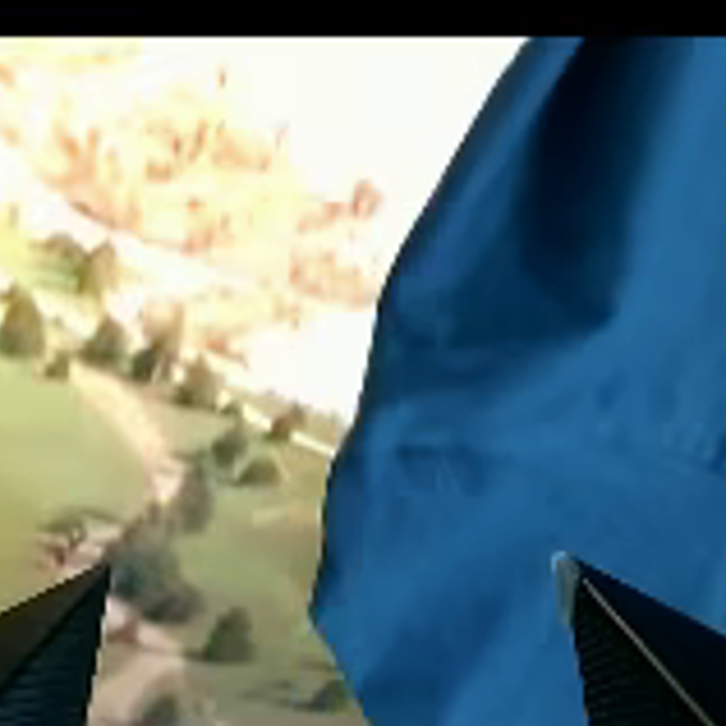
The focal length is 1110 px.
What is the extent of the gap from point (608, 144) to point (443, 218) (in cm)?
5.2

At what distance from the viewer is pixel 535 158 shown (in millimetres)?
326

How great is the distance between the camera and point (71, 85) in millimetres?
275

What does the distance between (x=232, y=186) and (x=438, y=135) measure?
0.06 meters

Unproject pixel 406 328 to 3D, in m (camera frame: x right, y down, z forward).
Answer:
(0.013, -0.010, 0.325)

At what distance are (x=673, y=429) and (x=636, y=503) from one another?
29 mm

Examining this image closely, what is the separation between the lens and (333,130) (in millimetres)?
300

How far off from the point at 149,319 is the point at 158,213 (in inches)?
1.14

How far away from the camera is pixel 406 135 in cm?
30.7

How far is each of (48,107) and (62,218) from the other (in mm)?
27

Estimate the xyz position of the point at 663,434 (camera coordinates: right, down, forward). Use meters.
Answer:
(0.101, 0.024, 0.373)

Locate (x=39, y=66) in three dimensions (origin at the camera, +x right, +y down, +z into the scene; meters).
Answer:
(-0.079, -0.072, 0.271)

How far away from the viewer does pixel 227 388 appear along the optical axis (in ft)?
1.03

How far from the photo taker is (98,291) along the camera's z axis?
293mm

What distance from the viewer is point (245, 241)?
0.991ft

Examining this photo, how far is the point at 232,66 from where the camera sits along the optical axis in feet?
0.94

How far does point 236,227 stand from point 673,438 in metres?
0.17

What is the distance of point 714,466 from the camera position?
38.8 cm
